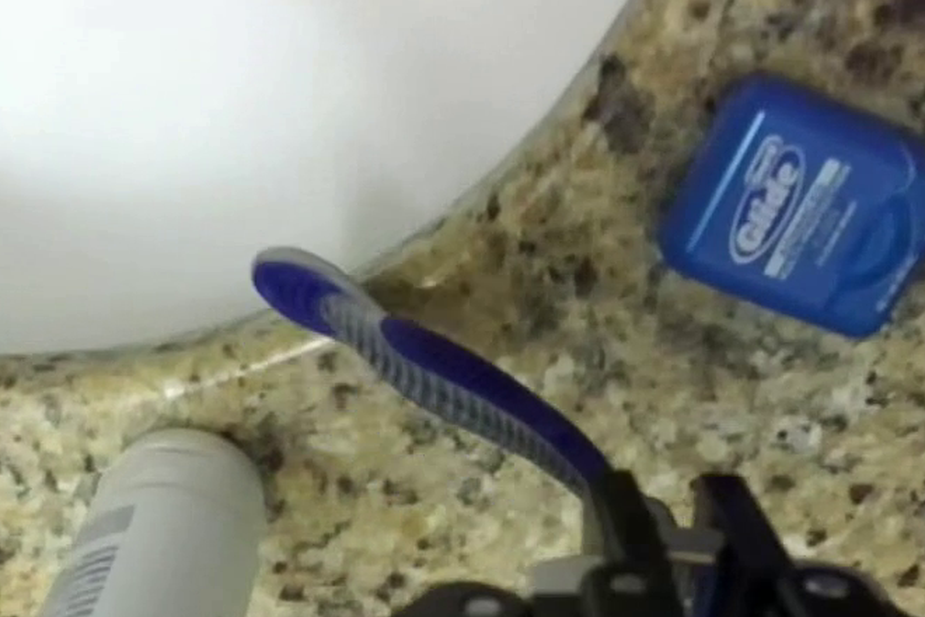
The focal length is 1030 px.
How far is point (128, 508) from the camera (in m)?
0.202
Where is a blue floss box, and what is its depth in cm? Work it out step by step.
Pixel: (819, 201)
Opposite edges: (696, 156), (921, 261)
Span in pixels = sqrt((921 - 696)^2 + (261 - 156)^2) = 248 px
Actual span ≈ 4.9 cm
Distance = focal length * actual span / span in pixels = 1030 * 4.9 / 248 = 20.4 cm
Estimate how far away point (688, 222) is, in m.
0.200
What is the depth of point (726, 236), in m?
0.199
